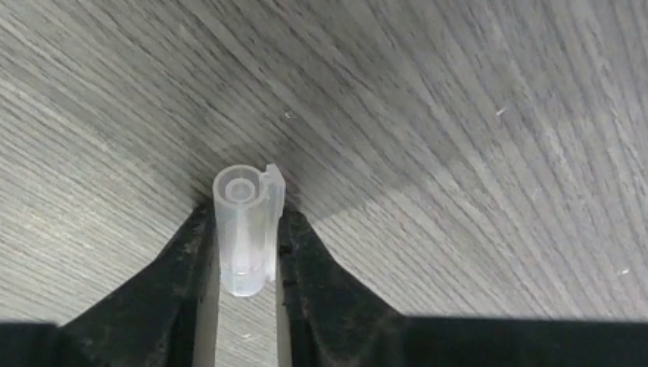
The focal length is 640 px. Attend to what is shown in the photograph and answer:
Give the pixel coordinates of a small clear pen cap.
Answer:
(246,202)

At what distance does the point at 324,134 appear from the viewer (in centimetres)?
12.8

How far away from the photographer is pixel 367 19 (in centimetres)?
10.5

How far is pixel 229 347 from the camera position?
8.26 inches

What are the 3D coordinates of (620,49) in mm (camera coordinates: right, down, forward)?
(53, -25, 120)

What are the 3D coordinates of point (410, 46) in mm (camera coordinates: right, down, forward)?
(15, -24, 112)

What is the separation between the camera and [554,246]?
18.1cm

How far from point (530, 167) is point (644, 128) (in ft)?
0.078

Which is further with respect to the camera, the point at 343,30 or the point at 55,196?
the point at 55,196

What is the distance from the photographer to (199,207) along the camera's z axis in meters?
0.139

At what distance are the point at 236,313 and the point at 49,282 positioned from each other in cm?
5.5

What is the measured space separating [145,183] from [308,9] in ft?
0.182

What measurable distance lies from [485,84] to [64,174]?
0.086m

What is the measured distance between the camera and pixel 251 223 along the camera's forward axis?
0.138 m

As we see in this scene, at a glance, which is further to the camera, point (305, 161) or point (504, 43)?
point (305, 161)

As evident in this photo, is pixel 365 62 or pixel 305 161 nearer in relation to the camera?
pixel 365 62

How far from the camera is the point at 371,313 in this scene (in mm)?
87

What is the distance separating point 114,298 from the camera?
89 mm
